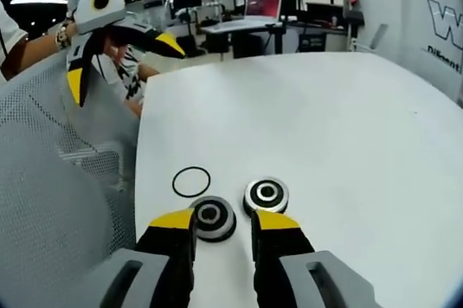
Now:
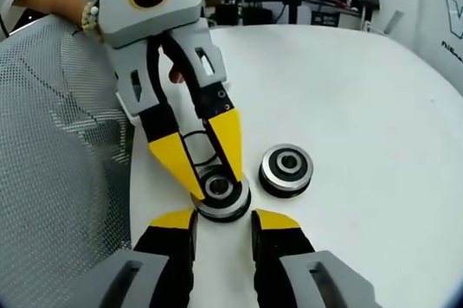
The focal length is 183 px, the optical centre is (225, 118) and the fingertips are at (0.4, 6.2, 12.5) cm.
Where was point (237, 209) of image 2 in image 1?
[226, 231]
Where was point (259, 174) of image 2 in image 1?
[243, 203]
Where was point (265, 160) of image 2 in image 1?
[247, 191]
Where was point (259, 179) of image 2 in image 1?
[243, 207]
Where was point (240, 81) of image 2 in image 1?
[226, 118]
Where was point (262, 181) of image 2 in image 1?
[246, 208]
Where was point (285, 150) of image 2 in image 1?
[264, 182]
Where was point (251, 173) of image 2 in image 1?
[236, 203]
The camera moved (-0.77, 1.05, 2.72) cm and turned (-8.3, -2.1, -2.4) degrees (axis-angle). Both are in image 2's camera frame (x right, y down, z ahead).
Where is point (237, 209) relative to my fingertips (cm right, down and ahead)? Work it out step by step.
Match in image 1: (226, 231)
Lens distortion: too large to triangulate
Estimated depth ≈ 11.0 cm
Right of the camera ≈ 0.8 cm
Down from the camera ≈ 6.0 cm
Offset = (right, down, depth) - fingertips = (0.8, 6.0, 11.0) - (0.4, 6.2, 12.5) = (0.4, -0.2, -1.5) cm
Between the fingers? yes
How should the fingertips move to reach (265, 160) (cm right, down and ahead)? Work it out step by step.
Match in image 1: (247, 191)
Lens distortion: small
Without the rotation = (247, 191) rotated by (8.3, 2.1, 2.4) degrees = (250, 163)
Parallax in x = 250 - 265 = -15 px
Pixels from centre = 250 - 225 = 25 px
Depth = (focal length × move right - pixels from centre × move ahead) / parallax = (183 × (-0.77) - 25 × 2.72) / (-15) = (-140.91 - 68) / (-15) = -208.91 / (-15) = 13.9 cm
Right of the camera ≈ 3.2 cm
Down from the camera ≈ 3.3 cm
Offset = (right, down, depth) - fingertips = (3.2, 3.3, 13.9) - (0.4, 6.2, 12.5) = (2.8, -2.9, 1.4) cm
Between the fingers? no
